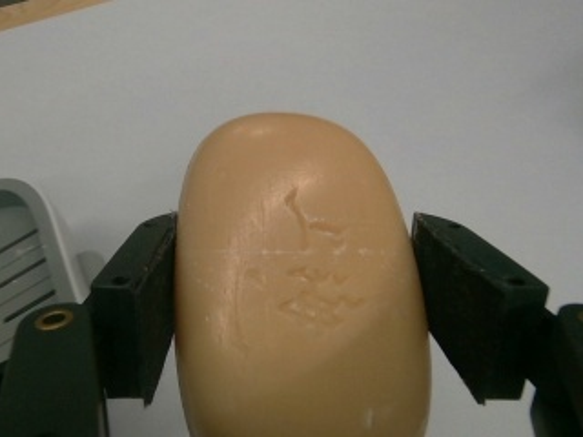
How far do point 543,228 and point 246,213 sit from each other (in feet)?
0.762

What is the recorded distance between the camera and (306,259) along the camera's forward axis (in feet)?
0.274

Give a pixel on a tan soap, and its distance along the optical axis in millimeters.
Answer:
[297,292], 80 millimeters

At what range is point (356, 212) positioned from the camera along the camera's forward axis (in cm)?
9.1

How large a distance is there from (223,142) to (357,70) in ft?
0.828

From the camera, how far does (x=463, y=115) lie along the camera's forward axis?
30.3 cm

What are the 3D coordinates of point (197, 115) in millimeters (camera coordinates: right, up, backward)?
(-66, 72, -273)

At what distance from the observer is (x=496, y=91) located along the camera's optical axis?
0.323 m

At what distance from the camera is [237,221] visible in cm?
8.6

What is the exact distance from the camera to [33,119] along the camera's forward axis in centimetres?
25.4

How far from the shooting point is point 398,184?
25.8 centimetres

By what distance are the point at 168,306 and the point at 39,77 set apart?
0.281 m

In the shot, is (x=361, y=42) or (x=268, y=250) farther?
(x=361, y=42)

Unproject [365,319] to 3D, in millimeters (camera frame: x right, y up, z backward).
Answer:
(14, -20, -81)

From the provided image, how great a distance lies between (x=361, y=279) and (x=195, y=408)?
1.65 inches

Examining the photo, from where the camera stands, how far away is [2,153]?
236 mm

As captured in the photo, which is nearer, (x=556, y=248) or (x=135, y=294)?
(x=135, y=294)

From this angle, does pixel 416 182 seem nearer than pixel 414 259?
No
